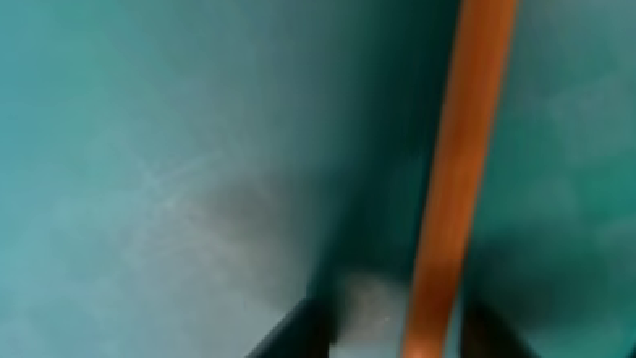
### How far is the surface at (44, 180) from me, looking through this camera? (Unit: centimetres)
Roughly 9.5 centimetres.

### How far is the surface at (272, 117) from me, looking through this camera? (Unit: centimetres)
Roughly 8.4 centimetres.

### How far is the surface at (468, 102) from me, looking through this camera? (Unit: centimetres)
Roughly 7.7 centimetres.

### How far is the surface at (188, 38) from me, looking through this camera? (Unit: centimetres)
Roughly 8.0 centimetres.

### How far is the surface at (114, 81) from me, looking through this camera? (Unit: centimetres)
Roughly 8.5 centimetres.

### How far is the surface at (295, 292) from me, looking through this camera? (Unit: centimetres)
Roughly 9.7 centimetres.

